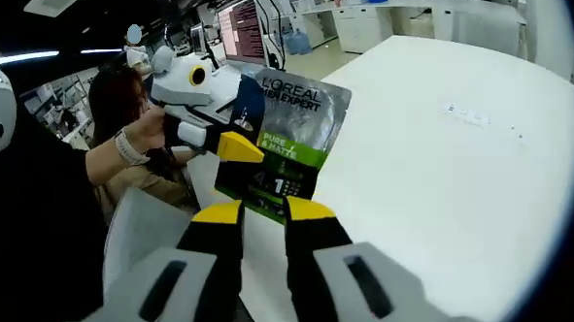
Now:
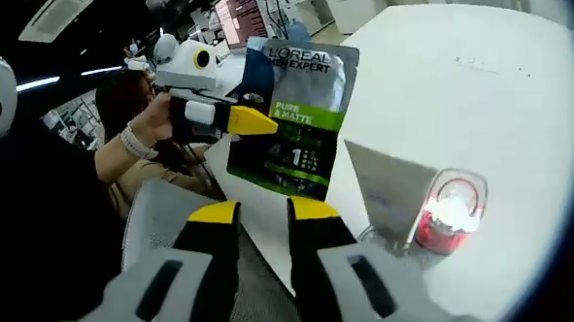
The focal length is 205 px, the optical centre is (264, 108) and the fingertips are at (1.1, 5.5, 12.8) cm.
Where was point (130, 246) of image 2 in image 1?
[111, 255]
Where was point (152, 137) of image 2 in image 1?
[146, 145]
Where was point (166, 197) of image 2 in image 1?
[146, 208]
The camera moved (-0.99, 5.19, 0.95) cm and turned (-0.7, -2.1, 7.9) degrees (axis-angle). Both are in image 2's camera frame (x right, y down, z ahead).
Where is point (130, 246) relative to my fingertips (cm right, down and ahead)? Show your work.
Same point in image 1: (111, 255)
Lens distortion: too large to triangulate
Depth by eye ≈ 16.3 cm
Right of the camera ≈ -16.1 cm
Down from the camera ≈ 16.7 cm
Offset = (right, down, depth) - fingertips = (-16.1, 16.7, 16.3) - (1.1, 5.5, 12.8) = (-17.2, 11.2, 3.5) cm
Between the fingers? no
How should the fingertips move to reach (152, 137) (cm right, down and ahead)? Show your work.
Same point in image 1: (146, 145)
Lens distortion: too large to triangulate
Depth by eye ≈ 26.9 cm
Right of the camera ≈ -16.5 cm
Down from the camera ≈ 4.3 cm
Offset = (right, down, depth) - fingertips = (-16.5, 4.3, 26.9) - (1.1, 5.5, 12.8) = (-17.6, -1.2, 14.1) cm
Between the fingers? no
